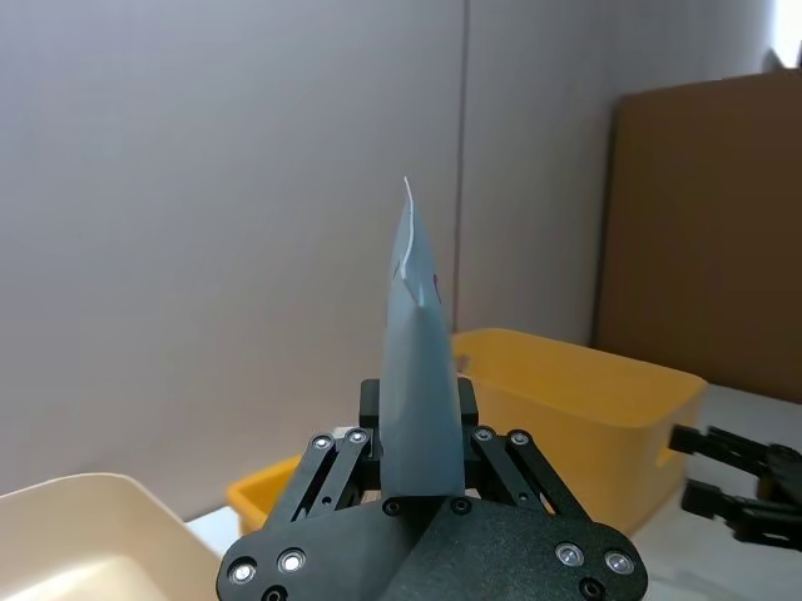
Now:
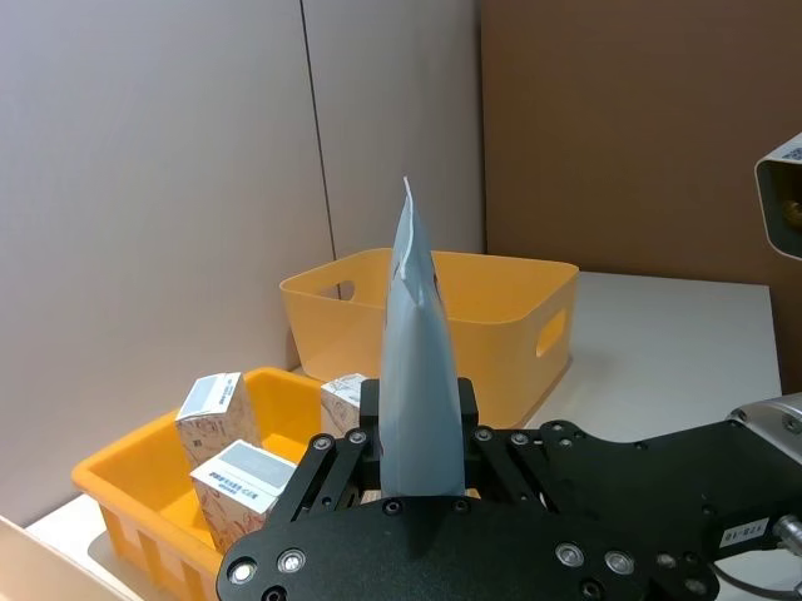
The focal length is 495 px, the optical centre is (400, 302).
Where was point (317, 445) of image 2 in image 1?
on the gripper
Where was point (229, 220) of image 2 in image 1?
[374, 287]
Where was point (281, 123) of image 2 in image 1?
[430, 207]
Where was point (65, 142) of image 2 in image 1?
[267, 209]
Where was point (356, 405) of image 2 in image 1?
hidden
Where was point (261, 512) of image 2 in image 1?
hidden
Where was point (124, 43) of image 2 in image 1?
[325, 135]
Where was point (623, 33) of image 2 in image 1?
[768, 153]
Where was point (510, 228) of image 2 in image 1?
[624, 326]
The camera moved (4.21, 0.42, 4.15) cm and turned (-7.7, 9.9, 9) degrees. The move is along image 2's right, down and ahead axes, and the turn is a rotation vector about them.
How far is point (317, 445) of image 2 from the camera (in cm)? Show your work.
Match in image 1: it moves with the camera, so can't triangulate
Depth by eye ≈ 15.4 cm
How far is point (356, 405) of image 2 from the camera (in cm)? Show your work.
Match in image 1: hidden, so can't triangulate
Depth by eye ≈ 32.1 cm
